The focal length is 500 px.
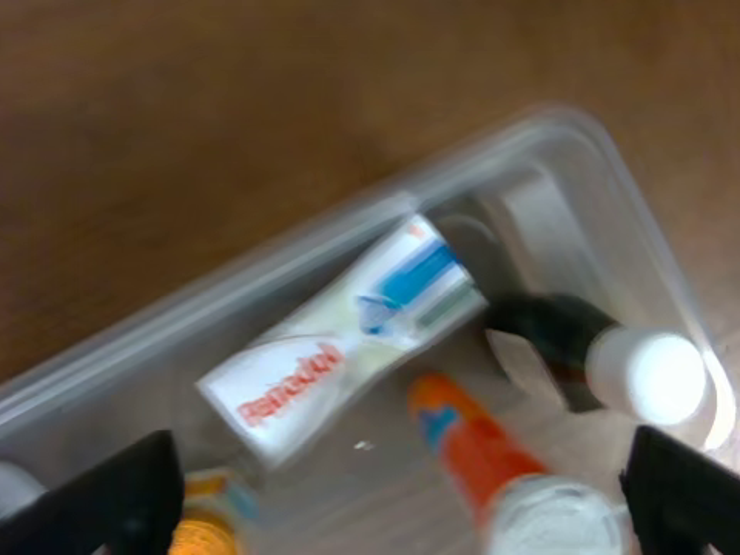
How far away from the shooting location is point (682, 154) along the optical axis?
10.58 inches

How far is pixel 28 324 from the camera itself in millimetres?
246

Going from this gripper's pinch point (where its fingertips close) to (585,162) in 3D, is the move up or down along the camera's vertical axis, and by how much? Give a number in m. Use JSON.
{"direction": "up", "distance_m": 0.073}

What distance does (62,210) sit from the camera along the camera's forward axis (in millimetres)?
248

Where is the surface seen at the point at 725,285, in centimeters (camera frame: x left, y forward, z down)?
(-20.3, 27.0, 0.5)

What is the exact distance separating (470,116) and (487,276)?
8.5 centimetres

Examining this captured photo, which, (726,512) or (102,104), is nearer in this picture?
(726,512)

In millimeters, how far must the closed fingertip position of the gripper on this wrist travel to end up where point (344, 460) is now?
169

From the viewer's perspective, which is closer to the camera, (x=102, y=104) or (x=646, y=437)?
(x=646, y=437)

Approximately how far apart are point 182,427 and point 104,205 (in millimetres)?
113

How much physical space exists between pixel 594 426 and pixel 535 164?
15.6 cm

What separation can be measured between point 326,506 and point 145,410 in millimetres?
99

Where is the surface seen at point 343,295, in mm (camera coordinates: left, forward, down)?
(11, 217, 8)

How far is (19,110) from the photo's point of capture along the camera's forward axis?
0.812 ft

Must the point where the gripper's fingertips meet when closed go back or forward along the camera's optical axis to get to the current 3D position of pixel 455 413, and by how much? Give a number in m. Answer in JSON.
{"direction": "forward", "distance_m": 0.094}

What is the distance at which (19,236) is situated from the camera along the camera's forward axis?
24.6 cm

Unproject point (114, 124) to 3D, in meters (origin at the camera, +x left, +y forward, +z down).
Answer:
(0.122, 0.250, -0.074)

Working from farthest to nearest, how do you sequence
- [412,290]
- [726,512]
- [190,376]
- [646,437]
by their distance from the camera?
[190,376] → [412,290] → [646,437] → [726,512]

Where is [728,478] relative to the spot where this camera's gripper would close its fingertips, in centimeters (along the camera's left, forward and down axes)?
(-4.5, -2.8, -0.5)

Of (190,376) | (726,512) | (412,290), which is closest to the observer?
(726,512)

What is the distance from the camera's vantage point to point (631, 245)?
168 mm

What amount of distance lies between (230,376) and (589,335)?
146 millimetres

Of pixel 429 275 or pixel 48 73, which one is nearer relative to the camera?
pixel 429 275

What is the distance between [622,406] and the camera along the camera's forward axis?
0.151 metres

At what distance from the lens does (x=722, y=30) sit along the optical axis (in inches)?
10.70

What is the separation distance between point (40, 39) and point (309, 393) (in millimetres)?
211

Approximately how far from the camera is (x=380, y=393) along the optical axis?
0.255m
